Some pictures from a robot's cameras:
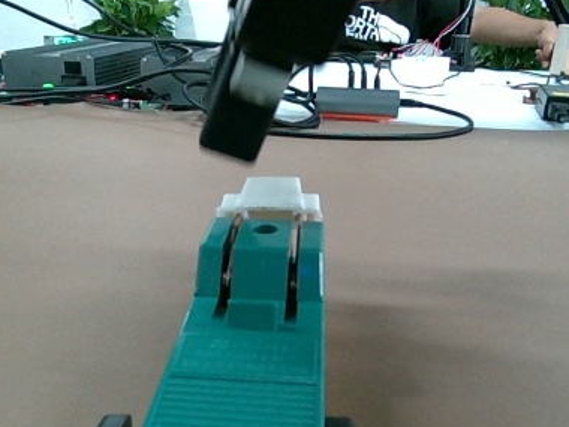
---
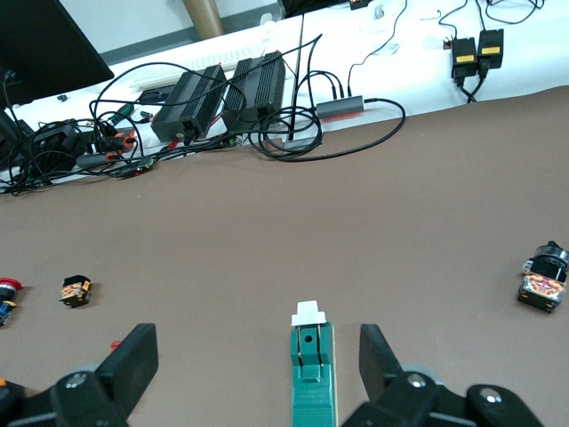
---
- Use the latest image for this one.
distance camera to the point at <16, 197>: 85.3 centimetres
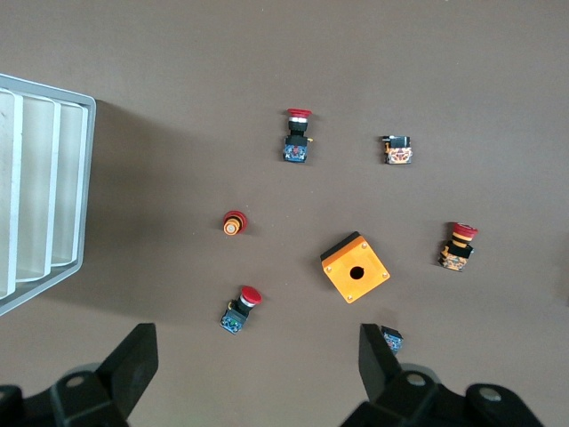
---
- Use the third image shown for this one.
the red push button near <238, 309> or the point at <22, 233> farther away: the red push button near <238, 309>
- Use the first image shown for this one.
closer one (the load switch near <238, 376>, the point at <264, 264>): the load switch near <238, 376>
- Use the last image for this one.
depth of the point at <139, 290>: 59.8 centimetres
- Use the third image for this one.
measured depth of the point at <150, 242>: 58.1 centimetres
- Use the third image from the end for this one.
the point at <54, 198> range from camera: 37.5 centimetres
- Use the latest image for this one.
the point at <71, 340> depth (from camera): 61.9 centimetres
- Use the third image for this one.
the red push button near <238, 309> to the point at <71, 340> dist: 31.7 centimetres
